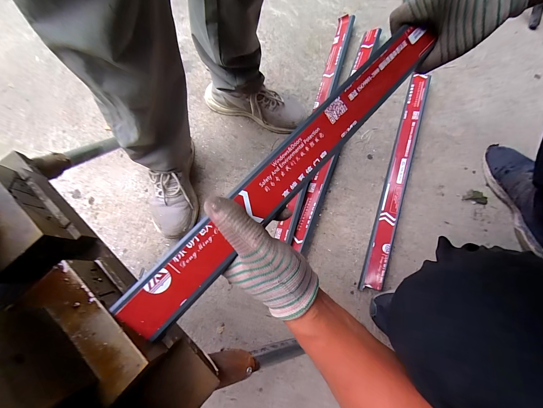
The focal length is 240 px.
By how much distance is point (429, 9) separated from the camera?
0.263 meters

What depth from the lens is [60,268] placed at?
200 millimetres

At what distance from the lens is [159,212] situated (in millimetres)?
538

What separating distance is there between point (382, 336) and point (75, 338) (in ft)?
1.765

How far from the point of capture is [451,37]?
276 millimetres

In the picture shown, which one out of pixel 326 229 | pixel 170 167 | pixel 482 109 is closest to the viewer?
pixel 170 167

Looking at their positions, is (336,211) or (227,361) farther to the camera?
(336,211)

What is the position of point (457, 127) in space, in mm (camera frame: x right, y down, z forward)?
(500, -206, 652)

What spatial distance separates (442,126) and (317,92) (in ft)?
1.133

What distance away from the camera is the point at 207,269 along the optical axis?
21.4 cm

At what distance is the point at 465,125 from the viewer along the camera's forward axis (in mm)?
653

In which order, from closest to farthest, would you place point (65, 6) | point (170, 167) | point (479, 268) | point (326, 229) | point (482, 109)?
point (65, 6)
point (479, 268)
point (170, 167)
point (326, 229)
point (482, 109)

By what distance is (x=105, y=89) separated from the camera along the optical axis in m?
0.305

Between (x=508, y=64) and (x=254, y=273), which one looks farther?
(x=508, y=64)

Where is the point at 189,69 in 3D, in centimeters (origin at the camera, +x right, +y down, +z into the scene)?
(-23.3, -38.1, 68.7)

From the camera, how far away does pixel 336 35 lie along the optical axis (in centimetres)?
72.1

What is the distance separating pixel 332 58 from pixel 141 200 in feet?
2.111

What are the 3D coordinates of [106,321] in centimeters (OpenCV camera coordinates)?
(-12.7, 9.1, 18.7)

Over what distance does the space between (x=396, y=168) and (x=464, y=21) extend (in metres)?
0.371

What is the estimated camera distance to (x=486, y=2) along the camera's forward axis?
0.829 ft

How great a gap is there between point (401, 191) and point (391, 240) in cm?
12.2

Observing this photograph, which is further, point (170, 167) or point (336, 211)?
point (336, 211)

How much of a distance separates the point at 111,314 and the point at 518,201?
782mm
